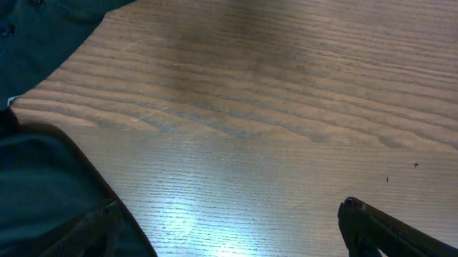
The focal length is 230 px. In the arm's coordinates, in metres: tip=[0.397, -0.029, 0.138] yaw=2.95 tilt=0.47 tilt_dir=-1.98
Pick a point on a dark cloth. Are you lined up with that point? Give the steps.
Dark cloth: at (46, 26)
Where the gripper would land: (213, 160)
Gap right in the image: about -0.156 m
Gap up in the image: about 0.127 m
Image right, in the arm's axes = (cos(yaw), sin(yaw)) = (cos(2.95), sin(2.95)) = (-0.982, 0.190)
Image up, in the arm's axes = (-sin(yaw), cos(yaw)) = (-0.190, -0.982)
Move = gap right * image right + gap up * image up = -0.156 * (-0.982, 0.190) + 0.127 * (-0.190, -0.982) = (0.129, -0.154) m
New position = tip + move = (0.397, -0.029) + (0.129, -0.154) = (0.526, -0.183) m
Length of the move = sqrt(0.129^2 + (-0.154)^2) = 0.201 m
Lined up (within 0.02 m)? 0.201 >= 0.02, so no
